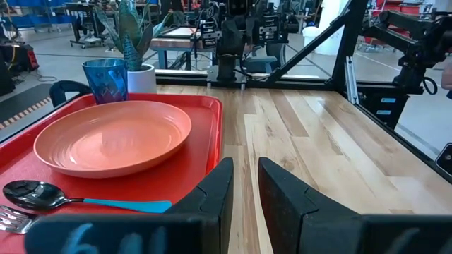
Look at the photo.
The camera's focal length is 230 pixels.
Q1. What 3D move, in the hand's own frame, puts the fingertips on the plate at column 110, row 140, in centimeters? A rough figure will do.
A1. 23 left, 11 down, 30 forward

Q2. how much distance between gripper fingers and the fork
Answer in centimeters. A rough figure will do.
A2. 30

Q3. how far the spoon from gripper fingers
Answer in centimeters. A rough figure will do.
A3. 29

